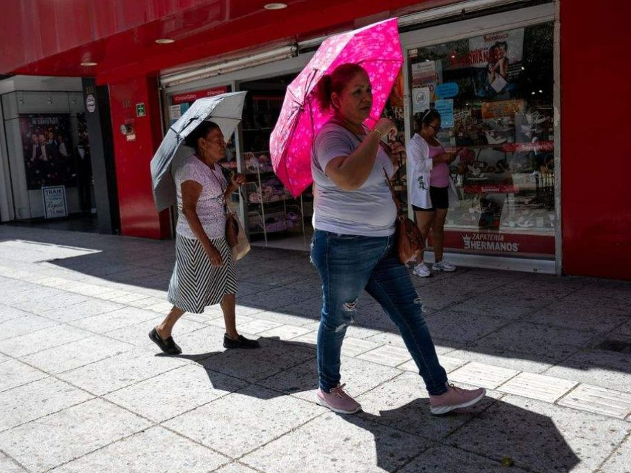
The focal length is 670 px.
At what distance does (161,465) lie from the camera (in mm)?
3267

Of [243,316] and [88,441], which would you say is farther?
[243,316]

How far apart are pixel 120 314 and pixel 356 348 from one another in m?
2.71

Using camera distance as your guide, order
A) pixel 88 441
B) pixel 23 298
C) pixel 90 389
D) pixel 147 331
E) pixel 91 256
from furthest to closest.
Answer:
pixel 91 256 → pixel 23 298 → pixel 147 331 → pixel 90 389 → pixel 88 441

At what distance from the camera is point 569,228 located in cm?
644

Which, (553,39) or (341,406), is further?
(553,39)

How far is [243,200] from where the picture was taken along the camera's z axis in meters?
10.5

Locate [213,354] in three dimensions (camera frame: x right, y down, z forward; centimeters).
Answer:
(-76, 88, 498)

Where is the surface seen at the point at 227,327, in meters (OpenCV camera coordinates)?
(-0.66, 0.68, 5.05)

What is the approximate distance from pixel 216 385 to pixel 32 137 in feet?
47.8

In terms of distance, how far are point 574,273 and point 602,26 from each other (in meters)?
2.32

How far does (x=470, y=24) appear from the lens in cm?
702

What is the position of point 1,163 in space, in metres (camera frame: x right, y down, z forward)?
(-7.79, -1.82, 16.83)

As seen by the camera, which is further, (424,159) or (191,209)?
(424,159)

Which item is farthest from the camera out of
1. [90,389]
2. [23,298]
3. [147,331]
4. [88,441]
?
[23,298]

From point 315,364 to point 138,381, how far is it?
1186 mm

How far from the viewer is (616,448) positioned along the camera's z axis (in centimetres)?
303

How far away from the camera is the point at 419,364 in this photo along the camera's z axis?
11.5 ft

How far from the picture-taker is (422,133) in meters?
6.96

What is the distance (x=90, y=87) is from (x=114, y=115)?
0.98 m

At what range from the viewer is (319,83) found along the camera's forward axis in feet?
11.0

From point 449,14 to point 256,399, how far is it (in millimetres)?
4906

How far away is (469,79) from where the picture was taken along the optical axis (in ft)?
24.2
